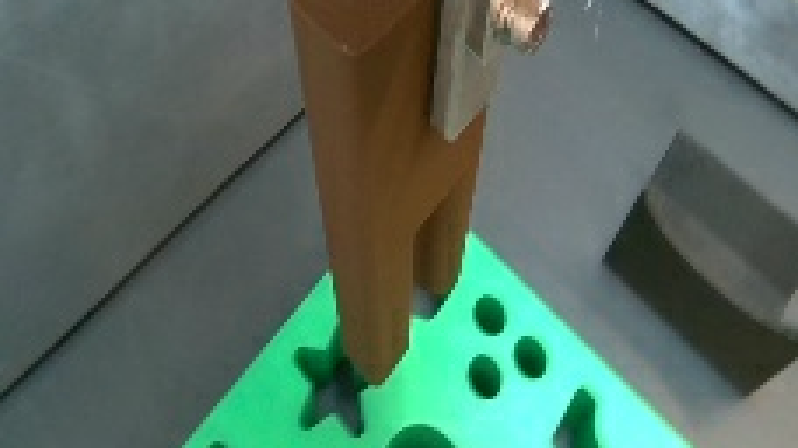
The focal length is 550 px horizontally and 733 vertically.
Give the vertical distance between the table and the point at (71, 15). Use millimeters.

110 millimeters

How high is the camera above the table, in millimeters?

376 millimeters

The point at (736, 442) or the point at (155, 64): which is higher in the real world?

the point at (155, 64)

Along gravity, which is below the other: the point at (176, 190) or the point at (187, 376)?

the point at (187, 376)

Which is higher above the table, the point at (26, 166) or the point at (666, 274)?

the point at (26, 166)

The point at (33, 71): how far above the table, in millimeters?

101 millimeters

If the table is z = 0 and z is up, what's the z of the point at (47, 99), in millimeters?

89 millimeters

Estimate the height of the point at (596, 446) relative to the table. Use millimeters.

44 millimeters

